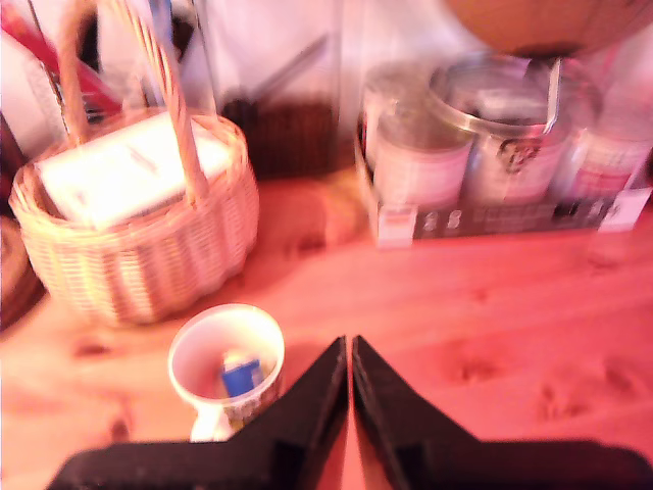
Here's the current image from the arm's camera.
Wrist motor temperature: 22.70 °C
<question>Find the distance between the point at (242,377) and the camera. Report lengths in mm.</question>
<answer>347</answer>
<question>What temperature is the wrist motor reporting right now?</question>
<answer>The wrist motor is reporting 22.70 °C.</answer>
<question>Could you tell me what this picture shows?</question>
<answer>A dark gripper reaches over a reddish wooden tabletop with a white cup holding something blue, a wicker basket with a handle, and a group of cans in a low box at the back.</answer>
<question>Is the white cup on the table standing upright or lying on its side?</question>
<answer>The white cup is standing upright.</answer>
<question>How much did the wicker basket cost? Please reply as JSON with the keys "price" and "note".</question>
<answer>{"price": null, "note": "The photo can't tell what the basket cost."}</answer>
